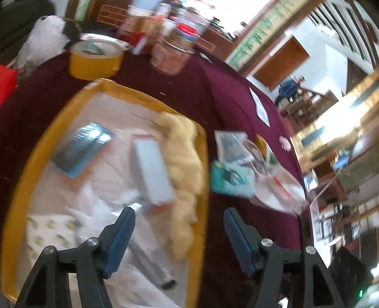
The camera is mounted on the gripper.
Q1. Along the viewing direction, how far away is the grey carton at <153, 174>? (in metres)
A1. 0.17 metres

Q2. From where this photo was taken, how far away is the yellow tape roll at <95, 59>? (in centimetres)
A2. 22 centimetres

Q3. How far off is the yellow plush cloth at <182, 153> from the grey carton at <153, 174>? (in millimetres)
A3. 54 millimetres

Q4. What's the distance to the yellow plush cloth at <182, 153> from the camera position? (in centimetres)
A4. 21 centimetres

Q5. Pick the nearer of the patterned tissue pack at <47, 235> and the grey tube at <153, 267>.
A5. The patterned tissue pack

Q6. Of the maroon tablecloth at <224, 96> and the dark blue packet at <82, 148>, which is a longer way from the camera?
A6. The maroon tablecloth

